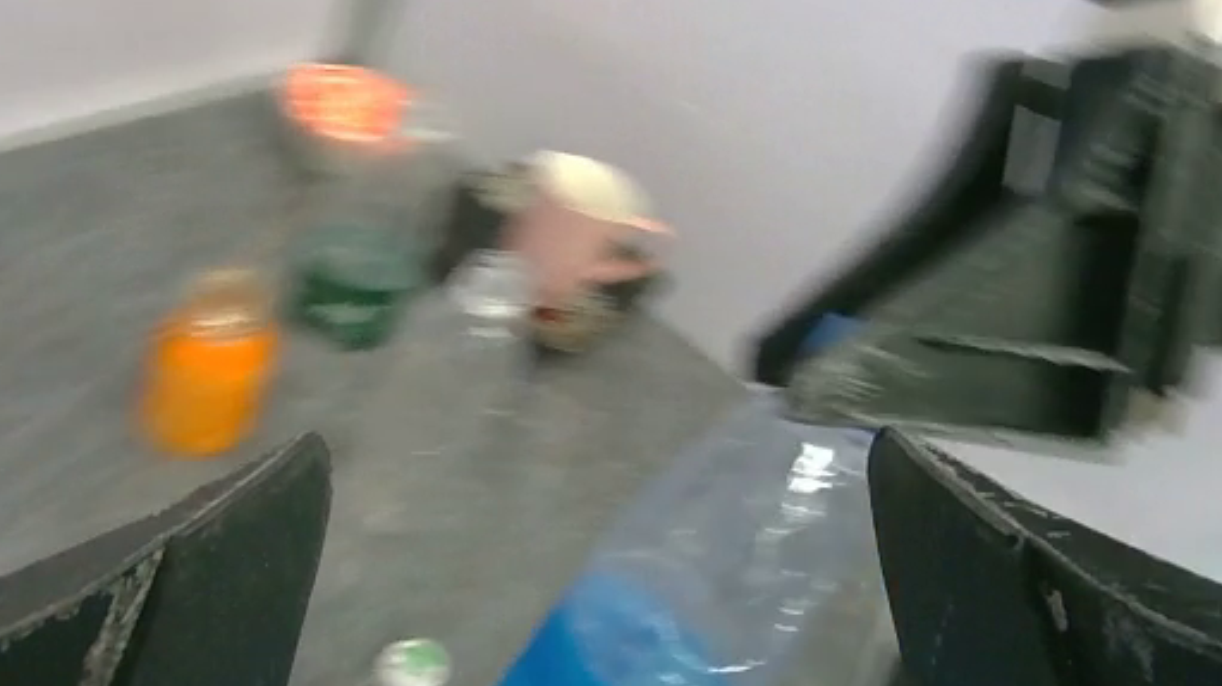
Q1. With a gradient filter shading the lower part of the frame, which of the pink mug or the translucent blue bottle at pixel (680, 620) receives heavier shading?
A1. the translucent blue bottle

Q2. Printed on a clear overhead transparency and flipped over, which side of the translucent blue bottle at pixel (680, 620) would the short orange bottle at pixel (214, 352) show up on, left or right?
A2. right

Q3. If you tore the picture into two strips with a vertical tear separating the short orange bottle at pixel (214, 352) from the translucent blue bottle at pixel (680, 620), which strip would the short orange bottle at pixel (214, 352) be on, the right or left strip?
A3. left

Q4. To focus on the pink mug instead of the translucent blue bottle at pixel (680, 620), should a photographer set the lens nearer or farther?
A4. farther

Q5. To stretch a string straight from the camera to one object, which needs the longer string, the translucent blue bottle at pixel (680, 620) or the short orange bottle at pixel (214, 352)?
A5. the short orange bottle

